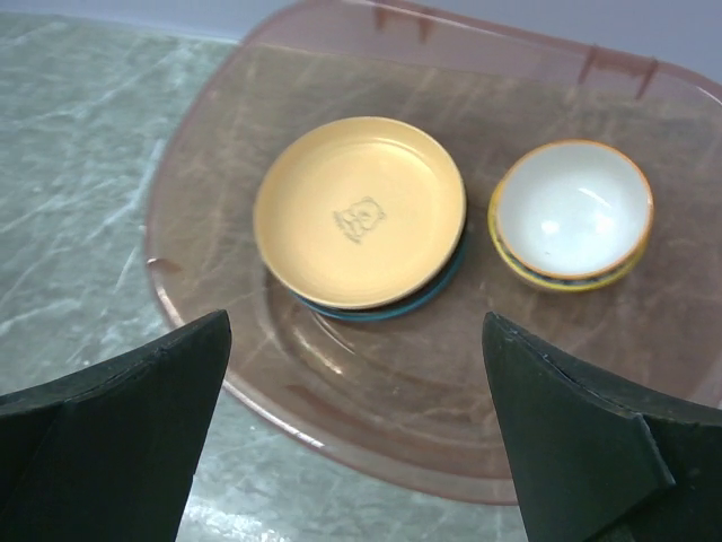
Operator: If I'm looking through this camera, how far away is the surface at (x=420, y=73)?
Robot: 54.0 cm
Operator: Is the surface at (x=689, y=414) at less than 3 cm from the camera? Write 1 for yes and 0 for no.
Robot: 0
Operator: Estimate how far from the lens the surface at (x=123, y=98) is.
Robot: 59.9 cm
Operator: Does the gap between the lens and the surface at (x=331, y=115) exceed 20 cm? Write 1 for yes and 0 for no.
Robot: 1
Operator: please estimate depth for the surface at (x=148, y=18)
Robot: 63.0 cm
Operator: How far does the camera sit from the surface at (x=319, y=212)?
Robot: 44.2 cm
